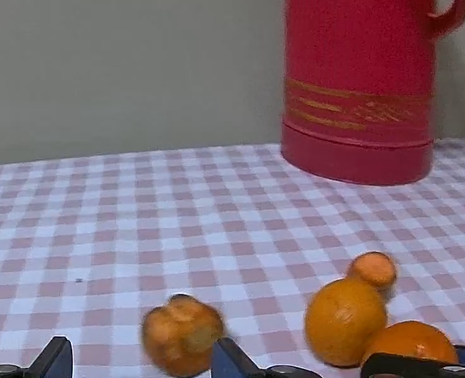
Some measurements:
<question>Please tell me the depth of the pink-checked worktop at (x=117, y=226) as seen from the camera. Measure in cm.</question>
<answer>32.4 cm</answer>
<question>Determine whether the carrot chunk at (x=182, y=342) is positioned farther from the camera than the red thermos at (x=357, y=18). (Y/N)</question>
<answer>N</answer>
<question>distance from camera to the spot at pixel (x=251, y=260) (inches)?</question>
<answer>11.3 in</answer>
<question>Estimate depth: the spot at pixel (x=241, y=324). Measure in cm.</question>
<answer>23.3 cm</answer>
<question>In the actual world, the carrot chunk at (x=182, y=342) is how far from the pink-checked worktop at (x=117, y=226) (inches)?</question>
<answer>6.1 in</answer>
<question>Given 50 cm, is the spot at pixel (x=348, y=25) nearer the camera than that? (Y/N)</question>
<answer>Y</answer>
